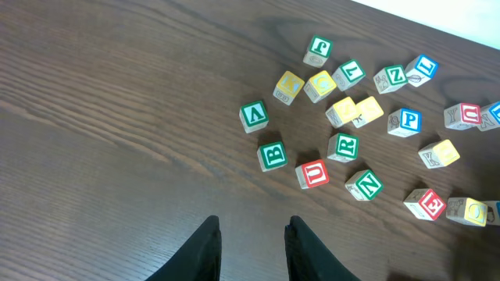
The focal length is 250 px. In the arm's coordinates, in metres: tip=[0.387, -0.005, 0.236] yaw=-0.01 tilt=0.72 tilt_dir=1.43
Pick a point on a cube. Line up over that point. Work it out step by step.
Cube: pixel (424, 203)
Going straight down, the gripper lands at: (229, 214)
Offset right in the picture ≈ 0.249 m
Offset up in the picture ≈ 0.015 m
Picture right, in the arm's axes = (cos(yaw), sin(yaw)) = (cos(-0.01), sin(-0.01)) = (1.000, -0.010)
Picture up, in the arm's axes = (-sin(yaw), cos(yaw)) = (0.010, 1.000)
Move = offset right * picture right + offset up * picture up = 0.249 * (1.000, -0.010) + 0.015 * (0.010, 1.000) = (0.249, 0.013) m
New position = tip + move = (0.387, -0.005) + (0.249, 0.013) = (0.636, 0.008) m
Length of the move = sqrt(0.249^2 + 0.013^2) = 0.249 m
Lined up to begin with (within 0.02 m)? 0.249 >= 0.02, so no
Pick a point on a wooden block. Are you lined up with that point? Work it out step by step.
Wooden block: pixel (466, 210)
Going straight down, the gripper lands at: (229, 214)
Offset right in the picture ≈ 0.306 m
Offset up in the picture ≈ 0.007 m
Picture right, in the arm's axes = (cos(yaw), sin(yaw)) = (cos(-0.01), sin(-0.01)) = (1.000, -0.010)
Picture up, in the arm's axes = (-sin(yaw), cos(yaw)) = (0.010, 1.000)
Move = offset right * picture right + offset up * picture up = 0.306 * (1.000, -0.010) + 0.007 * (0.010, 1.000) = (0.306, 0.004) m
New position = tip + move = (0.387, -0.005) + (0.306, 0.004) = (0.693, -0.001) m
Length of the move = sqrt(0.306^2 + 0.004^2) = 0.306 m
Lined up (within 0.02 m)? 0.306 >= 0.02, so no
